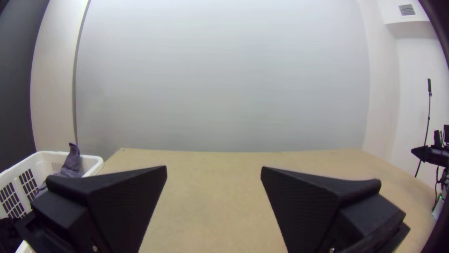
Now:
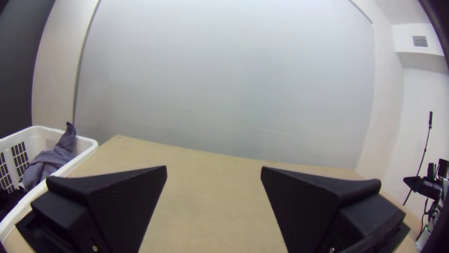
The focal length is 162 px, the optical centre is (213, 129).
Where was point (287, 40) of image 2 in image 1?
[275, 29]
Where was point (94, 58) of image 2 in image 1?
[87, 76]
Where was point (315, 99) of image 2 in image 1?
[312, 84]
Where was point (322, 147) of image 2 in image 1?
[326, 130]
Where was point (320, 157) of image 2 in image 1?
[325, 140]
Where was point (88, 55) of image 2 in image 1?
[80, 73]
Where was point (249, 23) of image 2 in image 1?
[234, 18]
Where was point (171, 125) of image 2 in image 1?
[172, 131]
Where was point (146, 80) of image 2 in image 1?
[141, 90]
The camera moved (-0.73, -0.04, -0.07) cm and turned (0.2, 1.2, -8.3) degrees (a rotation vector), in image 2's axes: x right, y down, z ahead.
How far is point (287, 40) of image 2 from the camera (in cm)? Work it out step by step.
Match in image 1: (275, 29)
Lens distortion: too large to triangulate
Depth: about 59.7 cm
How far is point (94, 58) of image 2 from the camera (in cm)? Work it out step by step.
Match in image 1: (87, 76)
Lens distortion: too large to triangulate
Depth: about 54.5 cm
